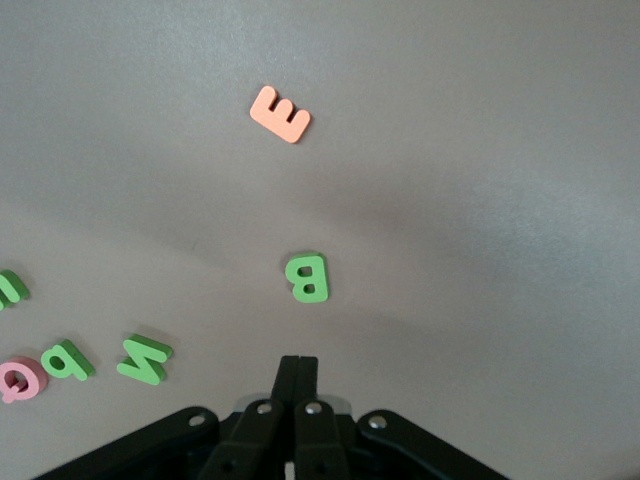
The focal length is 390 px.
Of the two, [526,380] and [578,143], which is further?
[526,380]

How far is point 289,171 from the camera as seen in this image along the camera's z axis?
0.776 feet

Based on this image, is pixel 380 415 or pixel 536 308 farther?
pixel 536 308

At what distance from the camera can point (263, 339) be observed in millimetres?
270

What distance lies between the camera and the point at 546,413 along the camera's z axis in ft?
0.910

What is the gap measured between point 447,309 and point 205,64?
8.40 inches

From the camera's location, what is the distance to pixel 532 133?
0.225 metres

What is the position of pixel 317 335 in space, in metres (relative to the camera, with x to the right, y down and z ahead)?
(-0.004, 0.063, 0.267)

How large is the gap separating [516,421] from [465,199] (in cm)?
17.1

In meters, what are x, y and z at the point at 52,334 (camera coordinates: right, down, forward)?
(-0.194, 0.065, 0.276)

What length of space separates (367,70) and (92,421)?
320 mm

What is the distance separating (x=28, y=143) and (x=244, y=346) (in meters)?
0.188

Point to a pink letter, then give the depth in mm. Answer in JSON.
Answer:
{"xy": [18, 377], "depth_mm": 286}

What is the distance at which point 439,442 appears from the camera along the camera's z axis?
0.334ft

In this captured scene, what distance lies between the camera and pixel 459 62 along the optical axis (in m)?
0.216

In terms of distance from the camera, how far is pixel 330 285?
256mm

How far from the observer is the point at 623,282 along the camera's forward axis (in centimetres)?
24.8

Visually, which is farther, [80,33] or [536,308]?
[536,308]
